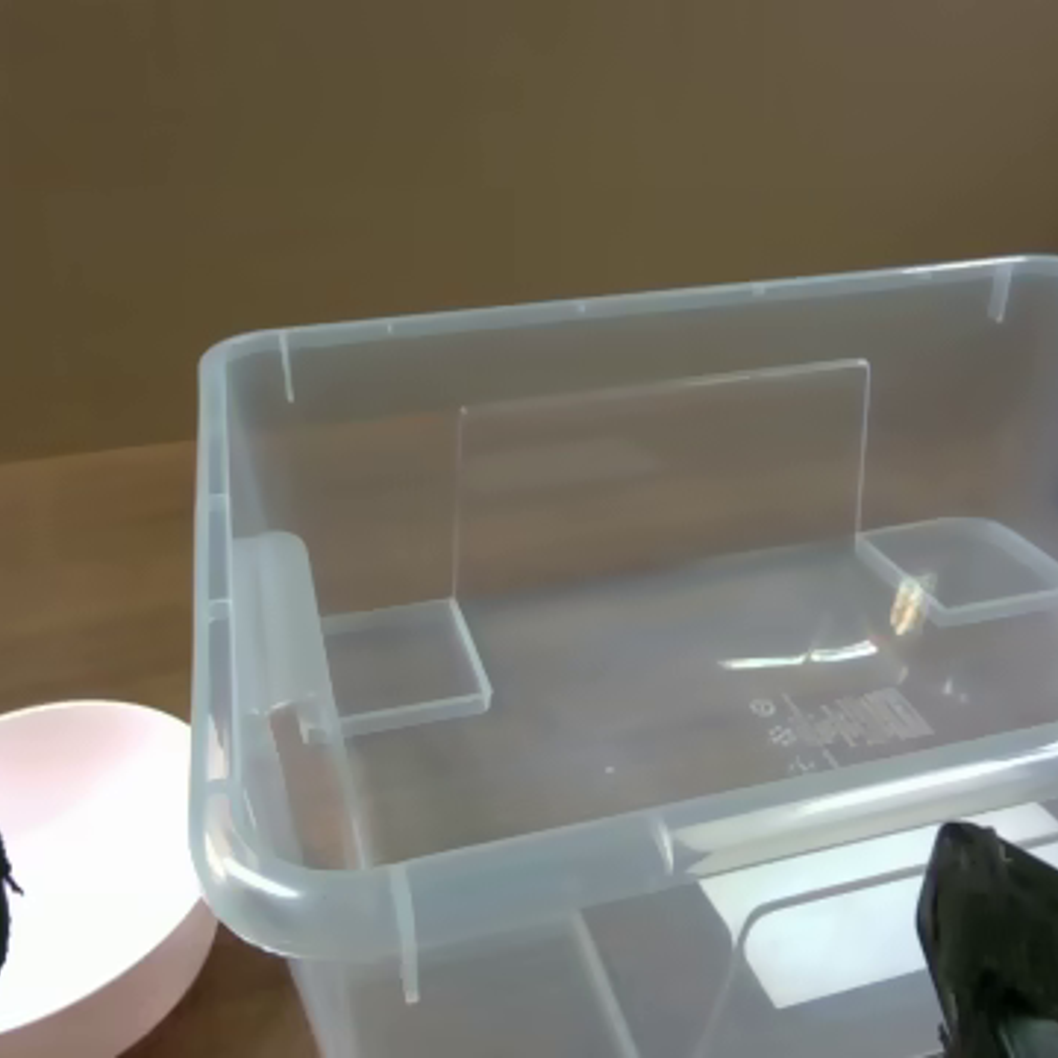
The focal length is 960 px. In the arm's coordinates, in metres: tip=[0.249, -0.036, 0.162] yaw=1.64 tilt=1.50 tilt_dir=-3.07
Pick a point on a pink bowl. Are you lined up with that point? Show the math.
Pink bowl: at (66, 768)
Spot straight below the gripper: below the picture
Gap right in the picture ≈ -0.136 m
Gap up in the picture ≈ 0.166 m
Picture right, in the arm's axes = (cos(yaw), sin(yaw)) = (cos(1.64), sin(1.64)) = (-0.069, 0.998)
Picture up, in the arm's axes = (-sin(yaw), cos(yaw)) = (-0.998, -0.069)
Move = gap right × picture right + gap up × picture up = -0.136 × (-0.069, 0.998) + 0.166 × (-0.998, -0.069) = (-0.156, -0.147) m
Target = tip + move = (0.249, -0.036) + (-0.156, -0.147) = (0.093, -0.183) m
Distance to move = √((-0.156)² + (-0.147)²) = 0.214 m
Lined up (within 0.02 m)? 0.214 ≥ 0.02, so no
